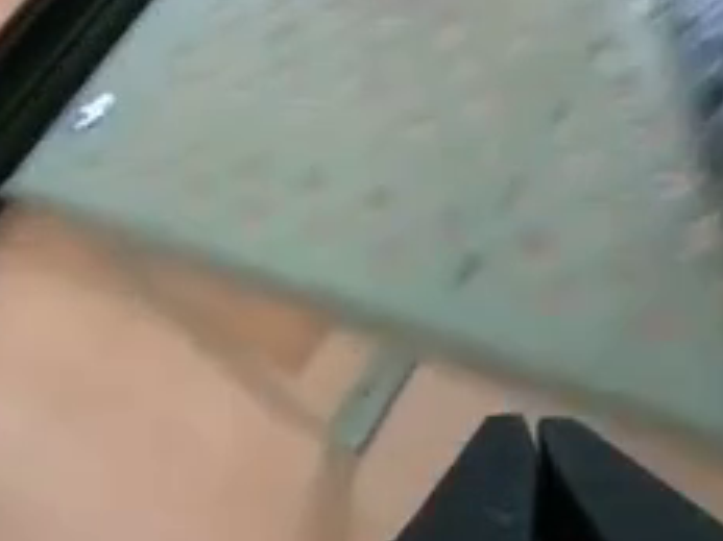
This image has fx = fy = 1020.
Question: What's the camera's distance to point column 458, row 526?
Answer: The camera is 7.7 centimetres from point column 458, row 526.

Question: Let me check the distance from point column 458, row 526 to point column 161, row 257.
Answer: Estimated: 13.7 centimetres.

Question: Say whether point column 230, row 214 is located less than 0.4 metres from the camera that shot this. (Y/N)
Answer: Y

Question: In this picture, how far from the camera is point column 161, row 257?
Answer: Point column 161, row 257 sits about 20.4 centimetres away.

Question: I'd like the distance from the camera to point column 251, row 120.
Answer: Looks like 20.7 centimetres.

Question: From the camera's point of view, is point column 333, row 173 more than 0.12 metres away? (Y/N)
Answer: Y

